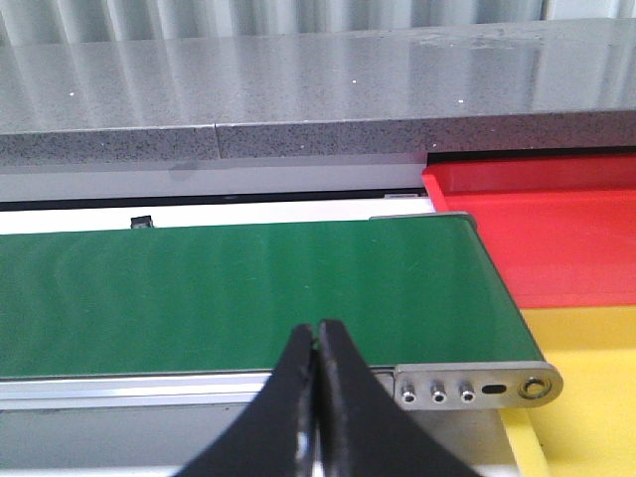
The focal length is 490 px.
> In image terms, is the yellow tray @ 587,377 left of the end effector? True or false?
False
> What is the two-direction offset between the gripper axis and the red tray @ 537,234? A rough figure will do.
Right 20 cm, down 10 cm
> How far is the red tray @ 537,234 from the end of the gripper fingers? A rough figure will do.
About 40 cm
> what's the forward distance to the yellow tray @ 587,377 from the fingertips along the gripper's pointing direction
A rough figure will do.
About 16 cm
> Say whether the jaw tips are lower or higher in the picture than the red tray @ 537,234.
Lower
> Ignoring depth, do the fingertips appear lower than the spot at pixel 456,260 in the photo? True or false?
True
